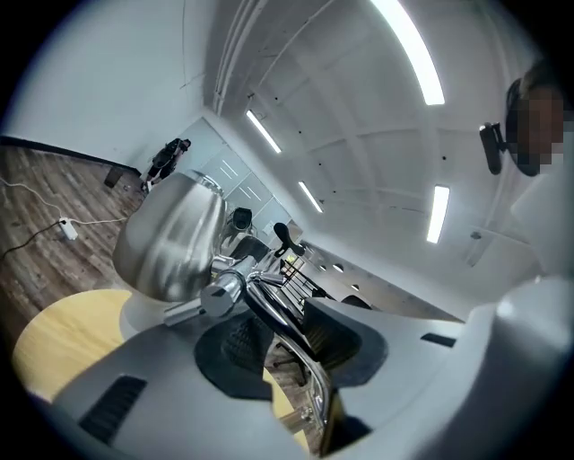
What's the camera depth reading for pixel (273, 108) (cm)?
Answer:
Roughly 281 centimetres
distance from pixel (308, 151) to pixel (404, 200) (cm)?
Answer:
Roughly 281 centimetres
Check which of pixel (308, 151) and pixel (359, 150) is farther from the camera.
Answer:
Pixel (308, 151)
In this picture, how far from the camera is pixel (404, 200) (cm)?
Answer:
Roughly 253 centimetres
Is pixel (204, 131) nearer to the camera than pixel (404, 196), or the other way round?
Answer:
Pixel (404, 196)
Compute the depth of pixel (361, 256) in camera coordinates. (Unit: cm)
Answer:
Roughly 342 centimetres
